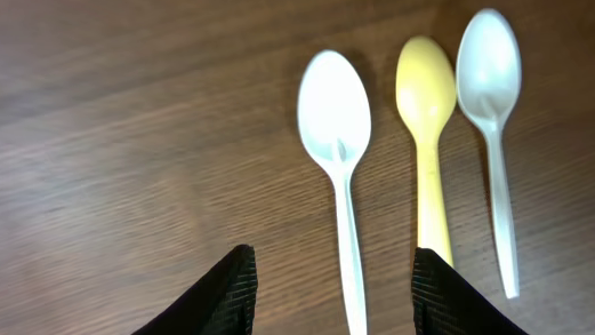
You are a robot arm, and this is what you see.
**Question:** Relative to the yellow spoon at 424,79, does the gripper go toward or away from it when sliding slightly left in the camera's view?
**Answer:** Away from.

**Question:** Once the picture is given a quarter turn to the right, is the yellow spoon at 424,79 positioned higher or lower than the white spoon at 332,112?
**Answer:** Lower.

